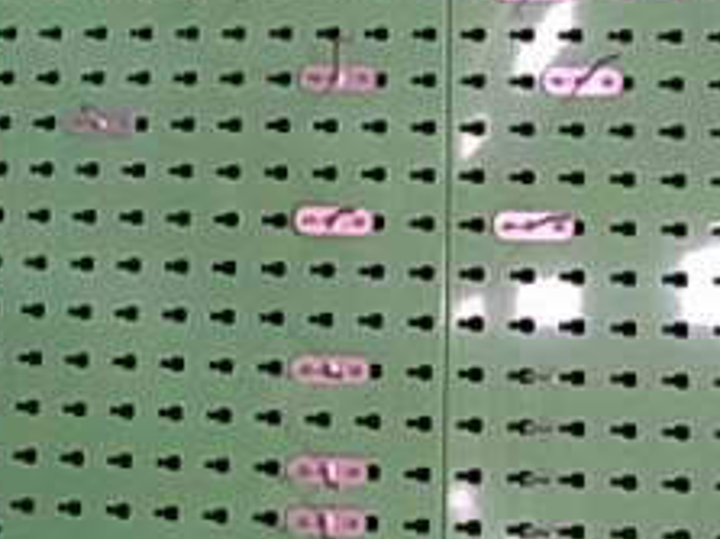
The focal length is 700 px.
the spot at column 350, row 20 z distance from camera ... 76 cm
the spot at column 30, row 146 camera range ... 73 cm
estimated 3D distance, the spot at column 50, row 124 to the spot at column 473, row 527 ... 63 cm
